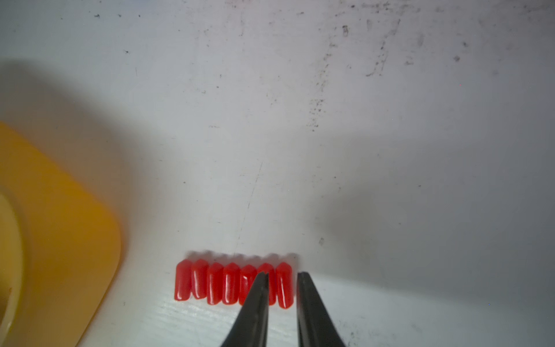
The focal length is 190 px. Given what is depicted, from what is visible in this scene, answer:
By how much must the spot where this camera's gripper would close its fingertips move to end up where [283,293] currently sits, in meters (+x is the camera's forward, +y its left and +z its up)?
(0.035, -0.003, -0.025)

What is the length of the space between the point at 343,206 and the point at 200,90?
144 millimetres

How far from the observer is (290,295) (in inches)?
5.17

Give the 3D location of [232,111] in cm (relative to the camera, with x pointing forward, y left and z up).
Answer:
(15.8, 3.7, 4.6)

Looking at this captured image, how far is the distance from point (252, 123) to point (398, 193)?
0.114 m

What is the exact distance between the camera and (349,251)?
0.132 m

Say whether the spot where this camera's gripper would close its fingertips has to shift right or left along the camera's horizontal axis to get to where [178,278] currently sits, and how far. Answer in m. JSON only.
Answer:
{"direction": "left", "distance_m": 0.071}

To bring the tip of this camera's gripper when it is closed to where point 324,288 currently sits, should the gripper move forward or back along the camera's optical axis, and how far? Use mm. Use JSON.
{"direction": "forward", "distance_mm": 36}

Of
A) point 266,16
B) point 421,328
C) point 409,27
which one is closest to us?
point 421,328

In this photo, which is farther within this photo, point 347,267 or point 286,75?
point 286,75

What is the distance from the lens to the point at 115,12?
192 mm

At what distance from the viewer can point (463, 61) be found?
0.135m

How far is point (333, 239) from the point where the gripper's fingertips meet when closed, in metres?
0.055

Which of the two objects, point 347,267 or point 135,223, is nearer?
point 347,267

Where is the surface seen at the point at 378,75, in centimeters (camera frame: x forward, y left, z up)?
(14.3, -7.4, 6.7)

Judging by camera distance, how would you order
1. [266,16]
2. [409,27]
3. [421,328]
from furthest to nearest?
[266,16], [409,27], [421,328]

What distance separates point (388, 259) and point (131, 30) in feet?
0.933

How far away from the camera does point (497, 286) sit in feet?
0.382

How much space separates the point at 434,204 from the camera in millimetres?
127

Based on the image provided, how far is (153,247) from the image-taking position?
0.154 meters

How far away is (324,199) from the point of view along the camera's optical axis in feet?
0.454

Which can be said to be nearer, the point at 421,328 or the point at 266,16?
the point at 421,328

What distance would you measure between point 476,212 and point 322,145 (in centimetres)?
10.4

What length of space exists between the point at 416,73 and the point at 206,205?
0.179 meters

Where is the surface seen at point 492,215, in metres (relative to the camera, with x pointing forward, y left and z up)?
(0.121, -0.134, -0.025)

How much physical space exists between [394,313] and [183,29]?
0.867 ft

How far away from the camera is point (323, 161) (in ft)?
0.465
